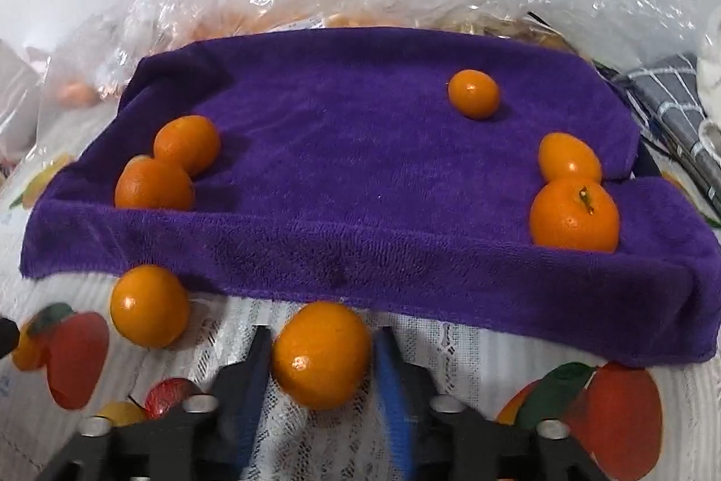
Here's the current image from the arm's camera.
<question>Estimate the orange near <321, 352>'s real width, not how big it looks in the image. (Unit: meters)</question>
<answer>approx. 0.029 m</answer>
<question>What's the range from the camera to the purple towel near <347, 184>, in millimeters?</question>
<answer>approx. 176 mm</answer>
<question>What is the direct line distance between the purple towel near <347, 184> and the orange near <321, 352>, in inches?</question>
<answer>approx. 3.9 in</answer>
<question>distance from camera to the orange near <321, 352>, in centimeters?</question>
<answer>approx. 9.8 cm</answer>
